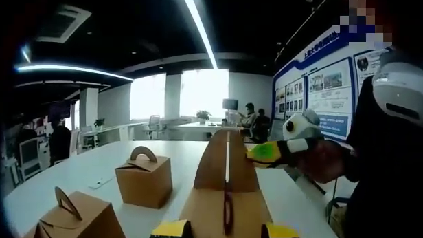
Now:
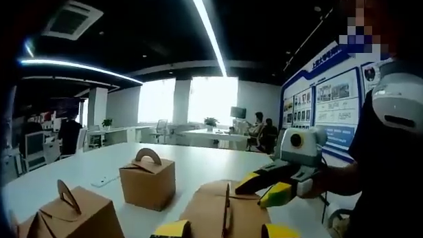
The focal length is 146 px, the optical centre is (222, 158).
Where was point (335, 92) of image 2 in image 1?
[327, 82]
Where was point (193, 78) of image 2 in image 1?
[184, 72]
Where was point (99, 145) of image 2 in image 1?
[92, 146]
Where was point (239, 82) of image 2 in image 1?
[230, 73]
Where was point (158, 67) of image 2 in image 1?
[148, 62]
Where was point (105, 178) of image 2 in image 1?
[101, 179]
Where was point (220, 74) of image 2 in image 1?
[211, 67]
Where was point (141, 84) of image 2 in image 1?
[131, 81]
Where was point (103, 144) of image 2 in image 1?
[96, 145]
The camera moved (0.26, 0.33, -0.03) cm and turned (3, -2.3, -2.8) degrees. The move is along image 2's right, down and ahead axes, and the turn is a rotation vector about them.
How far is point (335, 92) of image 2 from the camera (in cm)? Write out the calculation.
Match in image 1: (327, 82)
Lens distortion: too large to triangulate
Estimated depth ≈ 133.6 cm
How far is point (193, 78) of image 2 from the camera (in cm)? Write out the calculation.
Match in image 1: (184, 72)
Lens distortion: too large to triangulate
Estimated depth ≈ 427.1 cm
